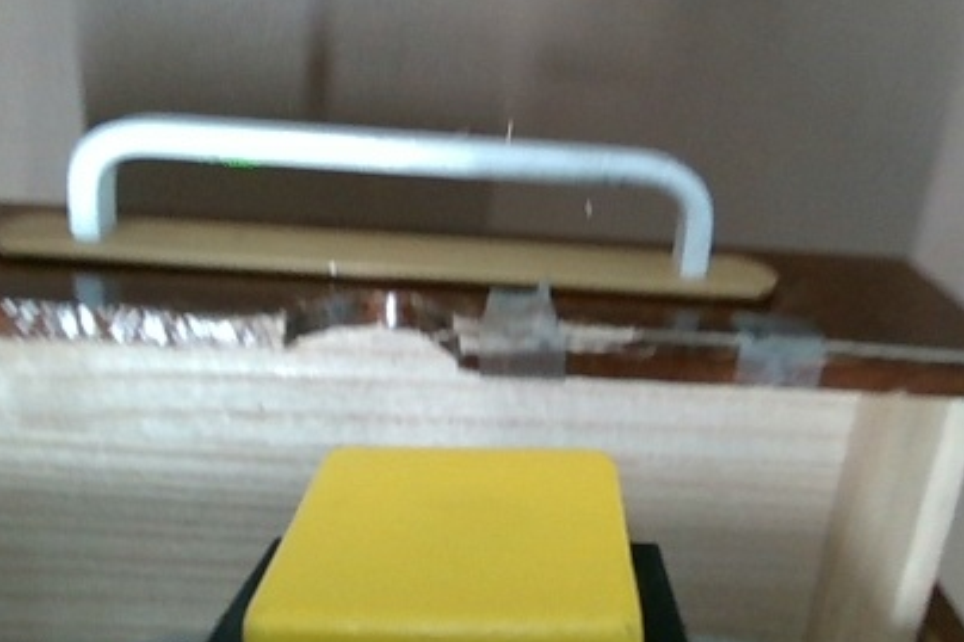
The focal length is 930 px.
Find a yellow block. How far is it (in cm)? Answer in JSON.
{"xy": [442, 628], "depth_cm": 11.3}
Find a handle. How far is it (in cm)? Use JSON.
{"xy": [156, 134], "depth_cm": 22.7}
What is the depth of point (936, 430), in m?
0.249
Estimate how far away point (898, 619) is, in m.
0.267
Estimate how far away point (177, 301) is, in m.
0.216
